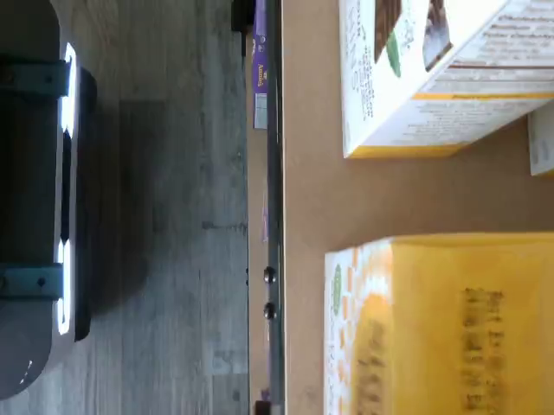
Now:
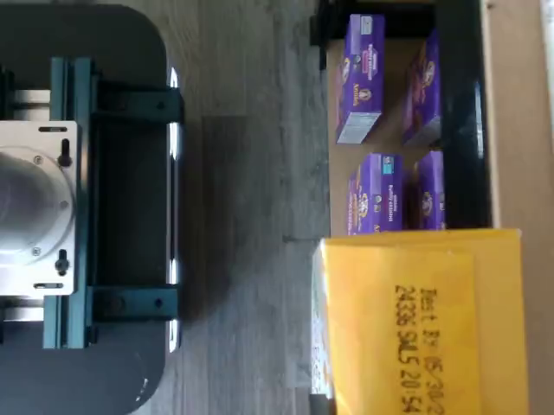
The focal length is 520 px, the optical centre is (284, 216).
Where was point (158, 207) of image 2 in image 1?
[47, 183]
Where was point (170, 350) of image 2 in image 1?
[61, 333]
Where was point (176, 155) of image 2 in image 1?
[72, 131]
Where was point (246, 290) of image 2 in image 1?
[163, 277]
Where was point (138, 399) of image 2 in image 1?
[21, 381]
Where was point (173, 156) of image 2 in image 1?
[68, 132]
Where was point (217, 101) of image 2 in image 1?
[136, 85]
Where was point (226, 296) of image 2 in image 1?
[142, 284]
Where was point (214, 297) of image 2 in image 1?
[130, 285]
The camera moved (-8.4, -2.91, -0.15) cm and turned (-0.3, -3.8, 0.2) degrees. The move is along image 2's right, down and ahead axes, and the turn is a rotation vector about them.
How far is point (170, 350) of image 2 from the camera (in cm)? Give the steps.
In image 1: (61, 333)
Lens distortion: small
Corrected for the turn = (61, 333) rotated by (0.3, 3.8, -0.2) degrees = (101, 328)
Disparity in x = 101 − 170 = -69 px
Pixels from centre = 101 − 284 = -183 px
Depth = (focal length × move right − pixels from centre × move ahead) ÷ disparity = (520 × (-8.4) − (-183) × (-0.15)) ÷ (-69) = (-4368 − 27.45) ÷ (-69) = -4395.45 ÷ (-69) = 63.7 cm
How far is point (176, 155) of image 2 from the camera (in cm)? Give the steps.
In image 1: (72, 131)
Lens distortion: small
Corrected for the turn = (72, 131) rotated by (0.3, 3.8, -0.2) degrees = (111, 131)
Disparity in x = 111 − 176 = -65 px
Pixels from centre = 111 − 284 = -173 px
Depth = (focal length × move right − pixels from centre × move ahead) ÷ disparity = (520 × (-8.4) − (-173) × (-0.15)) ÷ (-65) = (-4368 − 25.95) ÷ (-65) = -4393.95 ÷ (-65) = 67.6 cm
